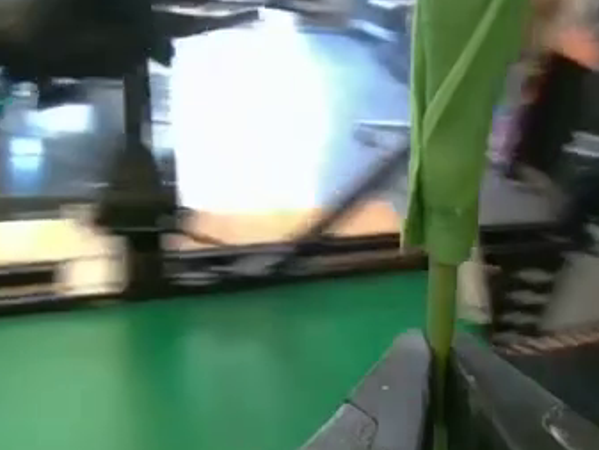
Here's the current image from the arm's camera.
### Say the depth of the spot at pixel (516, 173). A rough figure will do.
approximately 307 cm

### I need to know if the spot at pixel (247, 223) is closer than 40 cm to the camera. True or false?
false

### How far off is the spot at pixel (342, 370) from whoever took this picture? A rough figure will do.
approximately 60 cm

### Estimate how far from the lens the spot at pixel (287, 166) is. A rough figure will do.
approximately 279 cm

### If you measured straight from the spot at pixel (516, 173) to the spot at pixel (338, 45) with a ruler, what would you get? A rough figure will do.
approximately 184 cm

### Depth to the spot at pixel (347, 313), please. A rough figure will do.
approximately 68 cm

